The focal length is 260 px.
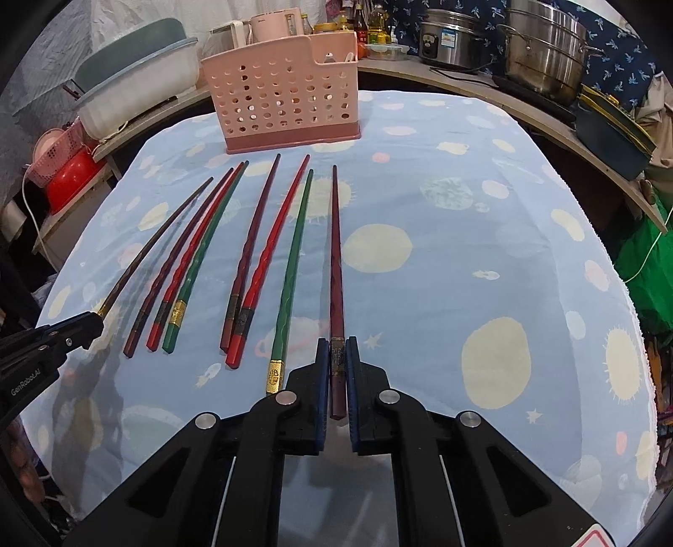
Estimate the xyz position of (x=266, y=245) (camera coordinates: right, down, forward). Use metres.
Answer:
(-0.055, -0.029, 0.194)

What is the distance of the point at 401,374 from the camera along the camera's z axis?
0.132 m

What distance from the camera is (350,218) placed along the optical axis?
207mm

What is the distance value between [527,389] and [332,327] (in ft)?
0.403

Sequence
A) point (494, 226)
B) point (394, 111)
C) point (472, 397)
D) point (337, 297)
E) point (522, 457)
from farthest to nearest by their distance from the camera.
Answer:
1. point (394, 111)
2. point (494, 226)
3. point (337, 297)
4. point (472, 397)
5. point (522, 457)

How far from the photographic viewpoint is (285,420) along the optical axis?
66 mm

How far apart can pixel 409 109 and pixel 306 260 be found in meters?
0.337

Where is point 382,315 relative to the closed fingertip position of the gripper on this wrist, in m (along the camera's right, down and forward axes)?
(0.025, -0.017, 0.026)

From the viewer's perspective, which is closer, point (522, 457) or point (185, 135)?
point (522, 457)

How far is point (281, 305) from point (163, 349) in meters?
0.093

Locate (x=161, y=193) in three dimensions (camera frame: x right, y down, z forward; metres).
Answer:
(-0.235, -0.119, 0.273)

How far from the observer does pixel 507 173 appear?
0.748 feet

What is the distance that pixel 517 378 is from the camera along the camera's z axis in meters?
0.117

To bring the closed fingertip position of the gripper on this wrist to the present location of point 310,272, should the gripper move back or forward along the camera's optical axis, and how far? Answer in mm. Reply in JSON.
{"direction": "forward", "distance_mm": 51}

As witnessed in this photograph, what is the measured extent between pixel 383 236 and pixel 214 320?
13.7 cm

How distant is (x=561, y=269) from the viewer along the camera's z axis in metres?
0.153

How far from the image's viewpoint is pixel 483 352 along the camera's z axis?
130mm

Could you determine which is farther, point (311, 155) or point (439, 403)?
point (311, 155)

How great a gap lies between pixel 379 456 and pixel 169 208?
313 mm

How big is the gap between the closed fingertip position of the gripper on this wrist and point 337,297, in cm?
4.2

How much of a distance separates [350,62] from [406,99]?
0.212m

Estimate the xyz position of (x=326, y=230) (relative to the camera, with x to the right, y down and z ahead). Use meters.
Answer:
(-0.009, -0.041, 0.202)

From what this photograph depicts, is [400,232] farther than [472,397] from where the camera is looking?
Yes

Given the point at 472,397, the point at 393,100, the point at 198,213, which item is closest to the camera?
the point at 472,397

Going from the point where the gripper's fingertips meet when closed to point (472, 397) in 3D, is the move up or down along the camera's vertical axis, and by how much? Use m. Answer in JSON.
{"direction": "down", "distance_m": 0.025}

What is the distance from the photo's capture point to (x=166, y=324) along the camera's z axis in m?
0.163

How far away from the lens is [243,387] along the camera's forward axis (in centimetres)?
13.6
